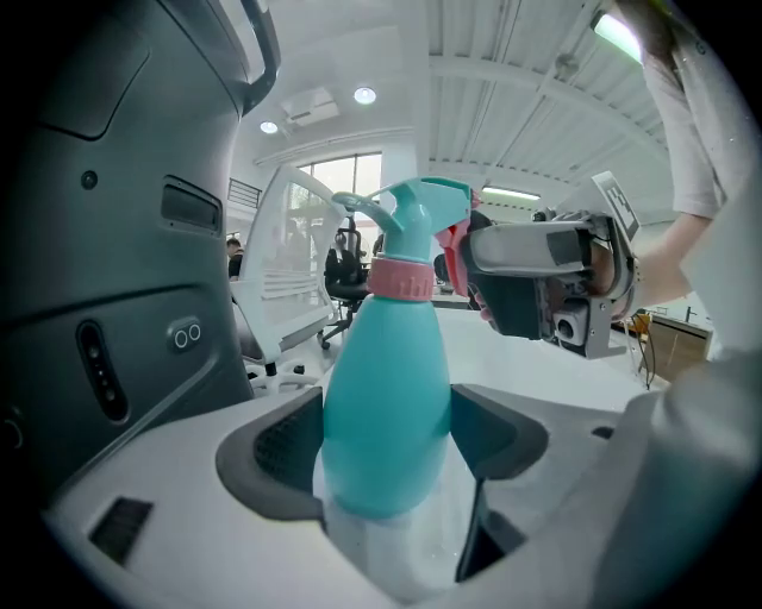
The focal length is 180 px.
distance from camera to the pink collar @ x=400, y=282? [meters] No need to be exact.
About 0.07 m from the camera.
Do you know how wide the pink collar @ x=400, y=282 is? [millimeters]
I'd put it at 14 mm.
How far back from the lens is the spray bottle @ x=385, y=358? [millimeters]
64 mm, roughly.
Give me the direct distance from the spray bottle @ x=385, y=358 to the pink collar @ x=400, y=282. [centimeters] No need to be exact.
3 cm or so.
